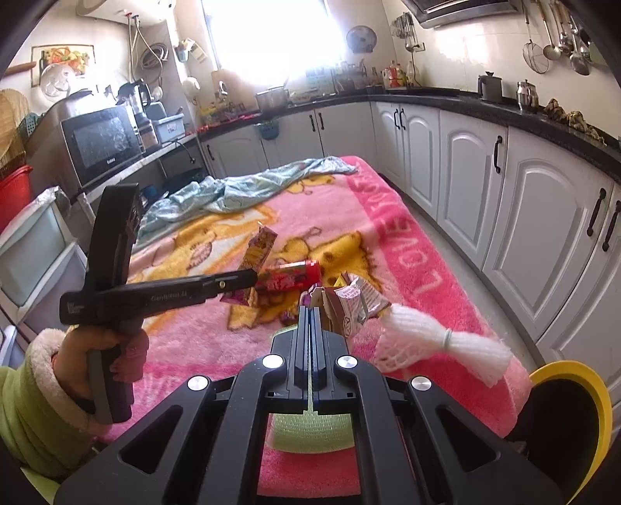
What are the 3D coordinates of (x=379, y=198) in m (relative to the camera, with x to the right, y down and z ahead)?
(0.144, -0.115, 0.460)

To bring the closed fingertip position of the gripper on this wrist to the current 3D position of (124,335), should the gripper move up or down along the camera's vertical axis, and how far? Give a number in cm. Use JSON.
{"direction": "down", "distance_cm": 2.3}

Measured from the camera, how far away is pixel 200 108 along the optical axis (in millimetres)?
1693

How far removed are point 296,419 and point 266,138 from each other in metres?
1.670

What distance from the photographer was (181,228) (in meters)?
0.570

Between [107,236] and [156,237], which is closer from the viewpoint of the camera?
[107,236]

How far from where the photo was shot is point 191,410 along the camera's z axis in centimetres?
5.2

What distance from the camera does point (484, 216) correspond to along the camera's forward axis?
71.7 cm

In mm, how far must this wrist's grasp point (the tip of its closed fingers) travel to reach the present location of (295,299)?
177

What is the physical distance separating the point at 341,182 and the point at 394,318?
436 mm

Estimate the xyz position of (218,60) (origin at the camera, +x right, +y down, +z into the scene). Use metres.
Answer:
(-0.801, -1.735, 1.473)

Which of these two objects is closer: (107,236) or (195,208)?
(107,236)

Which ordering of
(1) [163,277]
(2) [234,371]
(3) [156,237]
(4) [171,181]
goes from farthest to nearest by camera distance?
(4) [171,181], (3) [156,237], (1) [163,277], (2) [234,371]

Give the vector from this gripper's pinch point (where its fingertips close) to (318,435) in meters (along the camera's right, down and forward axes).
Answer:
(0.006, 0.101, 0.015)

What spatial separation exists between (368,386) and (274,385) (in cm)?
3.1

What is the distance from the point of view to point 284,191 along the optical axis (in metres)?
0.597

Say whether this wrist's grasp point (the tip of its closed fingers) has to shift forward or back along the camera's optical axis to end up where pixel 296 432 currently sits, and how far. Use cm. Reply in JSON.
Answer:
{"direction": "forward", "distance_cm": 1.9}

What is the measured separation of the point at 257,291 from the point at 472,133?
88.3cm

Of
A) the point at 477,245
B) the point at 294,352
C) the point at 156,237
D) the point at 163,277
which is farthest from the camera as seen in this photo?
the point at 477,245

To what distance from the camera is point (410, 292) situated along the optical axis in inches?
10.73

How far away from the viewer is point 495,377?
0.441 feet

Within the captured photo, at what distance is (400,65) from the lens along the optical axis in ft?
4.858

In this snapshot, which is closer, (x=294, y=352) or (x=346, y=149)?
(x=294, y=352)

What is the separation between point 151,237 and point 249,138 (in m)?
1.214

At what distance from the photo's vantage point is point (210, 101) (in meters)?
1.677

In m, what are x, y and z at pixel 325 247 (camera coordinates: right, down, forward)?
(0.026, -0.012, 0.372)

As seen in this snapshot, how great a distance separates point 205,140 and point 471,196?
5.533ft
